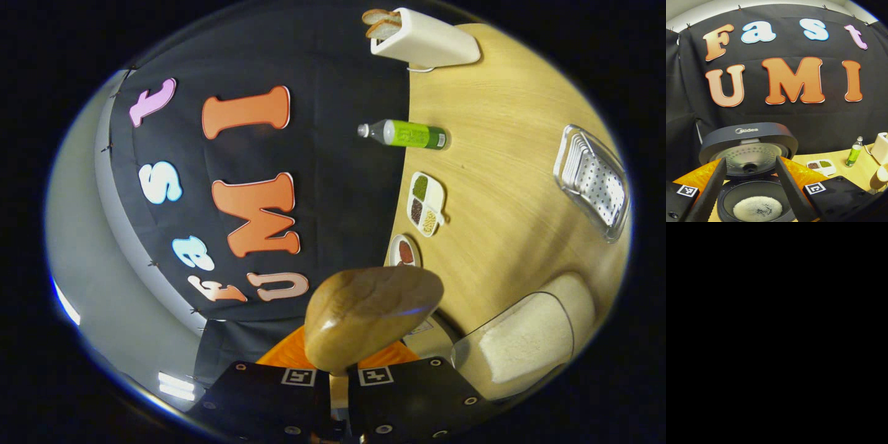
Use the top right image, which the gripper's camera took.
Question: Report the depth value at the rice cooker near (x=751, y=180).
(A) 0.58 m
(B) 0.18 m
(C) 1.04 m
(D) 0.32 m
Answer: (D)

Question: If you measured straight from the rice cooker near (x=751, y=180) to point (x=700, y=153) with a ruler, what would you get?
(A) 0.49 m
(B) 0.24 m
Answer: (B)

Question: How much depth separates point (x=700, y=153) from point (x=727, y=183)?
(A) 0.13 m
(B) 0.07 m
(C) 0.03 m
(D) 0.26 m
Answer: (A)

Question: What's the camera depth reading for point (x=699, y=121)?
(A) 1.64 m
(B) 0.84 m
(C) 3.20 m
(D) 6.26 m
Answer: (B)

Question: Depth estimate for point (x=710, y=77), please.
(A) 1.39 m
(B) 0.37 m
(C) 0.72 m
Answer: (C)

